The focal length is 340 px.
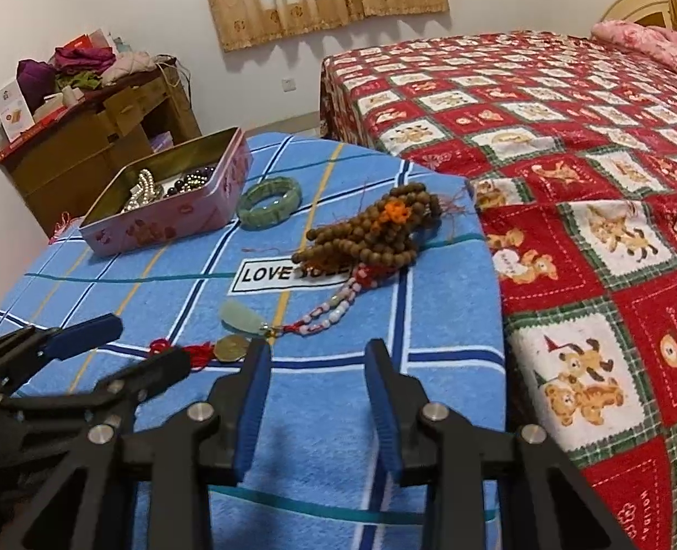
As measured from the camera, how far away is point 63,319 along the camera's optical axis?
0.846ft

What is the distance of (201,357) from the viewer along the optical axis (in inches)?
7.67

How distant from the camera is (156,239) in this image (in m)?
0.319

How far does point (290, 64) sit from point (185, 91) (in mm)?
712

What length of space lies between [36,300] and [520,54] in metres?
1.228

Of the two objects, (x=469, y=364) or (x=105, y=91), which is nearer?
(x=469, y=364)

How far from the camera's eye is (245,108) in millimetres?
2018

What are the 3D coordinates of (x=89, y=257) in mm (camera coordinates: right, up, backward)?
(-308, 19, -338)

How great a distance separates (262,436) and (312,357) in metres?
0.052

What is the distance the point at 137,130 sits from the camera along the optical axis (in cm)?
114.7

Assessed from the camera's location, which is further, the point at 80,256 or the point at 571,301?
the point at 80,256

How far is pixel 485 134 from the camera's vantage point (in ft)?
1.123

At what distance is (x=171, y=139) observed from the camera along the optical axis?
62.22 inches

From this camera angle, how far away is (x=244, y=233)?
0.958 ft

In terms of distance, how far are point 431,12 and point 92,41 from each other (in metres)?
2.090

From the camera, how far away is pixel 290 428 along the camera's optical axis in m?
0.147

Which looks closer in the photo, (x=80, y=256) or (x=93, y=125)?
(x=80, y=256)

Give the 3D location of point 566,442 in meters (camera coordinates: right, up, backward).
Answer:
(0.118, -0.086, -0.128)

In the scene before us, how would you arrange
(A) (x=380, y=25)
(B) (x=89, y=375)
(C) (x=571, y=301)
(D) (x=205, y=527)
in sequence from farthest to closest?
(A) (x=380, y=25)
(B) (x=89, y=375)
(C) (x=571, y=301)
(D) (x=205, y=527)

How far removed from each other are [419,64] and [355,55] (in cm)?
40.2

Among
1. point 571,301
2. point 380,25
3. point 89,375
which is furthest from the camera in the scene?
point 380,25

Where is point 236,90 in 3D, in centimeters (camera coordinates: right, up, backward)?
(-65.5, 122.0, -192.2)

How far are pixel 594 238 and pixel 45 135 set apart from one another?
1532mm
